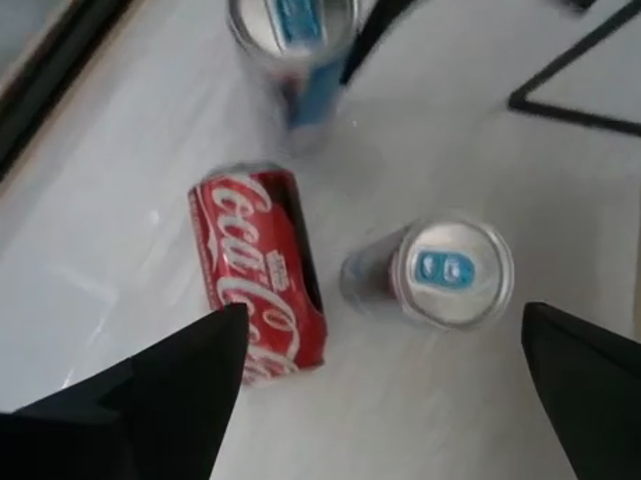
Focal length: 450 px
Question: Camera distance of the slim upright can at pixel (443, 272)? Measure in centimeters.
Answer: Roughly 18.6 cm.

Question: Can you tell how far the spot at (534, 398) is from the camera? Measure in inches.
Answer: Roughly 12.8 in.

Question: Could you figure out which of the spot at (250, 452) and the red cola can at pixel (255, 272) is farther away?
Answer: The spot at (250, 452).

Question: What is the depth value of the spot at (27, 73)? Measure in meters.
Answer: Roughly 0.290 m.

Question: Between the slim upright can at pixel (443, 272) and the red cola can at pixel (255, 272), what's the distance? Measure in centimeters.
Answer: Roughly 10.3 cm.

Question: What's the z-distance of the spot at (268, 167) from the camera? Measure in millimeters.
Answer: Roughly 256 mm.

